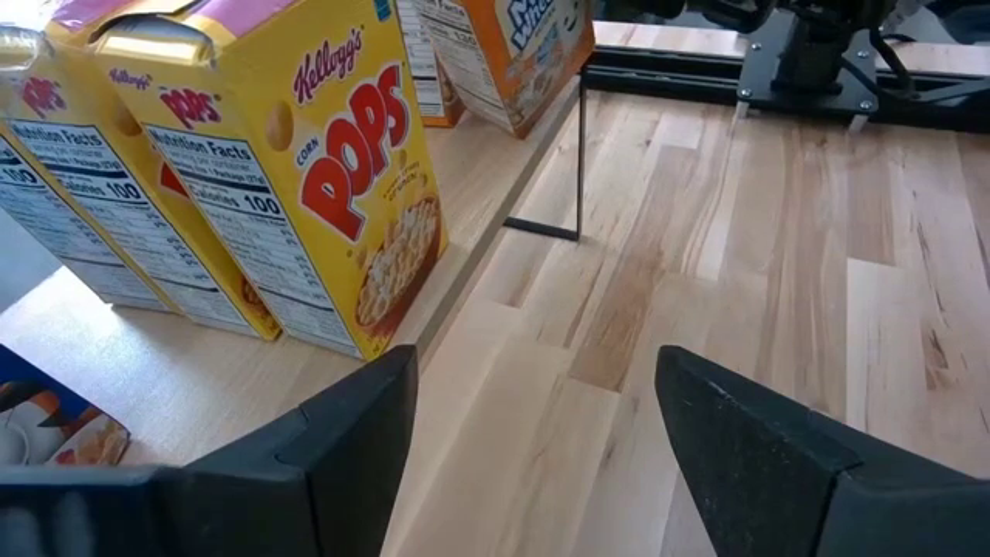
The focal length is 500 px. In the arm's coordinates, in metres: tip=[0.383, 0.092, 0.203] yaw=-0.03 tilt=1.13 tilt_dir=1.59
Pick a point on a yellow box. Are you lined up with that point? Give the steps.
Yellow box: pixel (70, 121)
Going straight down, the gripper lands: below the image
Error right in the image: about -0.120 m
Error up in the image: about 0.060 m
Image right, in the arm's axes = (cos(yaw), sin(yaw)) = (cos(-0.03), sin(-0.03)) = (1.000, -0.030)
Image up, in the arm's axes = (-sin(yaw), cos(yaw)) = (0.030, 1.000)
Move = error right * image right + error up * image up = -0.120 * (1.000, -0.030) + 0.060 * (0.030, 1.000) = (-0.118, 0.064) m
Target = tip + move = (0.383, 0.092) + (-0.118, 0.064) = (0.265, 0.156) m
Distance to move = sqrt((-0.118)^2 + 0.064^2) = 0.134 m
Lined up (within 0.02 m)? 0.134 >= 0.02, so no
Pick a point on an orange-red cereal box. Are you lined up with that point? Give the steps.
Orange-red cereal box: pixel (441, 107)
Going straight down, the gripper lands: below the image
Error right in the image: about -0.047 m
Error up in the image: about 0.209 m
Image right, in the arm's axes = (cos(yaw), sin(yaw)) = (cos(-0.03), sin(-0.03)) = (1.000, -0.030)
Image up, in the arm's axes = (-sin(yaw), cos(yaw)) = (0.030, 1.000)
Move = error right * image right + error up * image up = -0.047 * (1.000, -0.030) + 0.209 * (0.030, 1.000) = (-0.041, 0.210) m
Target = tip + move = (0.383, 0.092) + (-0.041, 0.210) = (0.342, 0.302) m
Distance to move = sqrt((-0.041)^2 + 0.210^2) = 0.214 m
Lined up (within 0.02 m)? 0.214 >= 0.02, so no
